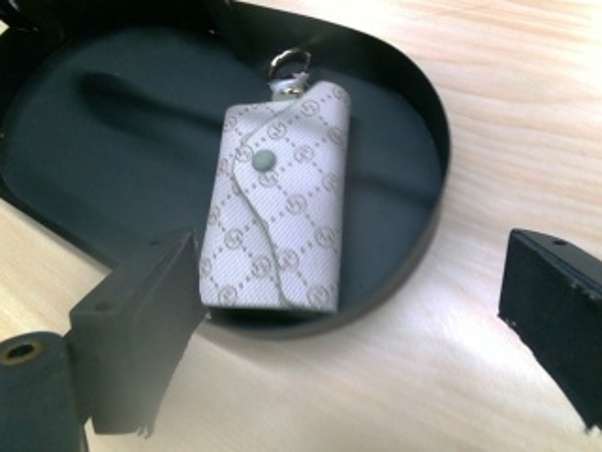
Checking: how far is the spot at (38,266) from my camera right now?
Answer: 0.224m
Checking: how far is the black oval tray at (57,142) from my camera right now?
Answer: 0.257m
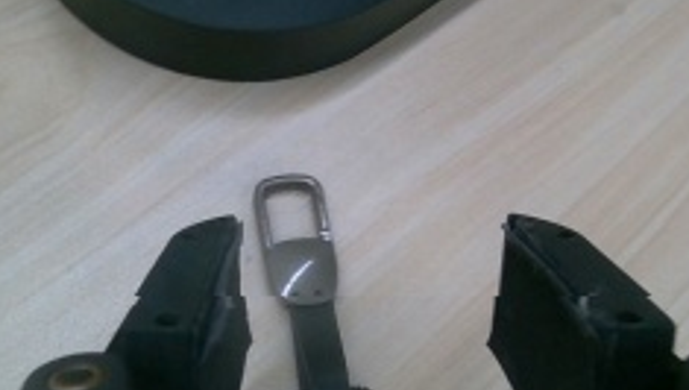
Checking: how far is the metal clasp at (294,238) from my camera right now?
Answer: 0.193m
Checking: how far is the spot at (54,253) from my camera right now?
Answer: 0.177m
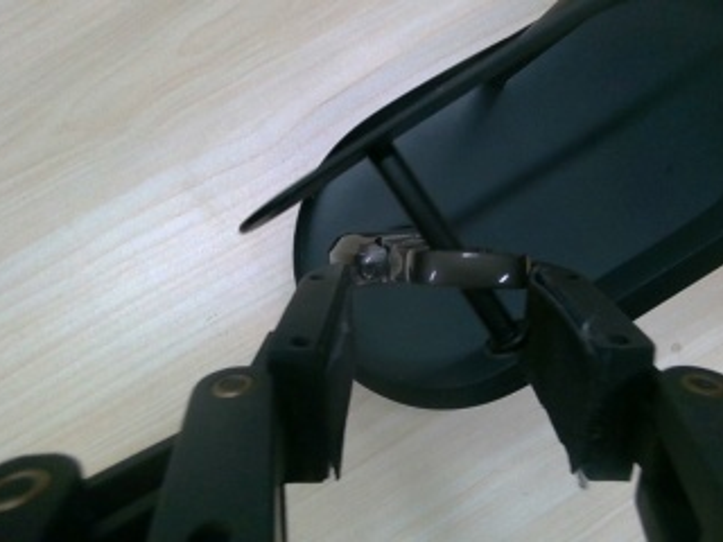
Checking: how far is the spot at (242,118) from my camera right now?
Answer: 0.251m
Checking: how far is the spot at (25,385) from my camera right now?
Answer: 0.261m
